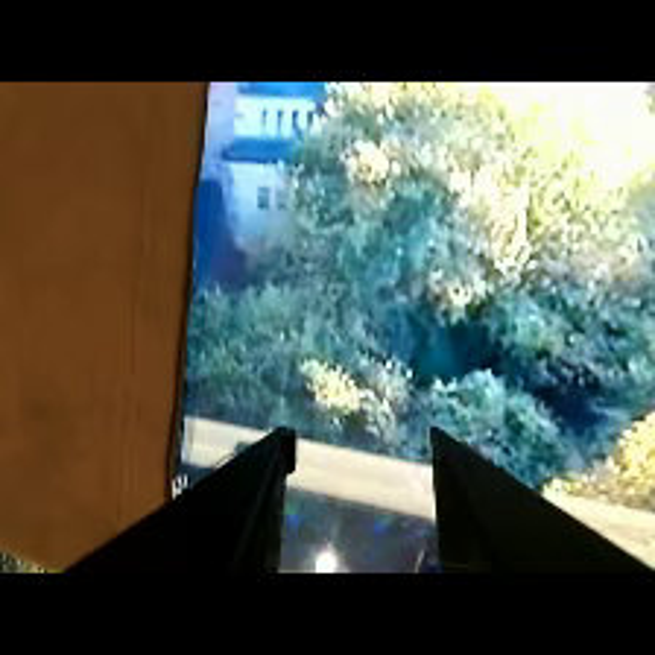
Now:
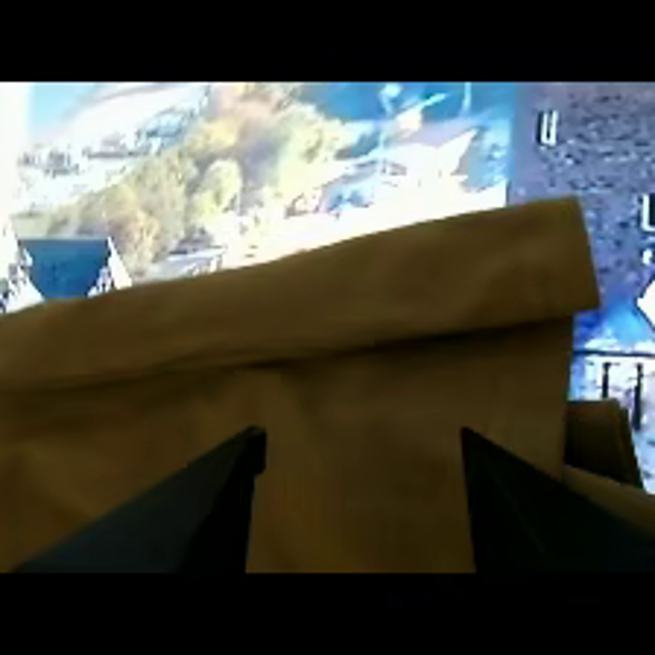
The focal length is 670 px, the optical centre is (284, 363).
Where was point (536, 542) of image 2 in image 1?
on the gripper
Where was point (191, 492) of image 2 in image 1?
on the gripper
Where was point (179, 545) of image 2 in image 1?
on the gripper
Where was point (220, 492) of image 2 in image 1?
on the gripper
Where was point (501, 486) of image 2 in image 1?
on the gripper
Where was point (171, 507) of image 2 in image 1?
on the gripper
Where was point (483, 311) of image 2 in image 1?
out of view
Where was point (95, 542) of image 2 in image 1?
on the gripper
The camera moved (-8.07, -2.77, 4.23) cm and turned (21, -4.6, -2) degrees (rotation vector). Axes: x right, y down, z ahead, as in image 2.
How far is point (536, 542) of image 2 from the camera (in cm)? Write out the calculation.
Match in image 1: it moves with the camera, so can't triangulate
Depth by eye ≈ 11.6 cm
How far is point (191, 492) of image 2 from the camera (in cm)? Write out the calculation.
Match in image 1: it moves with the camera, so can't triangulate
Depth by eye ≈ 12.5 cm
